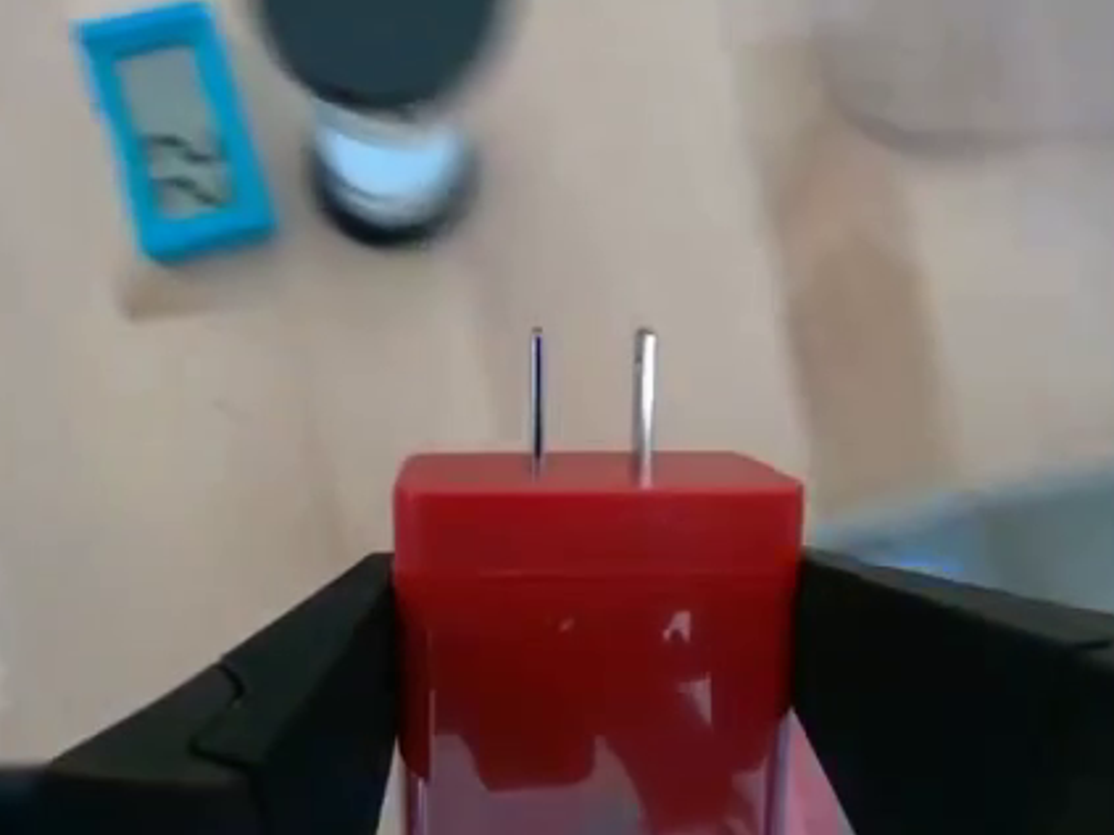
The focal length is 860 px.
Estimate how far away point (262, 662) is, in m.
0.074
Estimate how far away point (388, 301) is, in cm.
24.4
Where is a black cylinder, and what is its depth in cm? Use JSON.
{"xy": [377, 75], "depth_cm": 14.7}
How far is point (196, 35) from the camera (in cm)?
22.4
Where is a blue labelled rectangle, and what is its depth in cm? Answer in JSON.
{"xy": [180, 159], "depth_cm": 22.5}
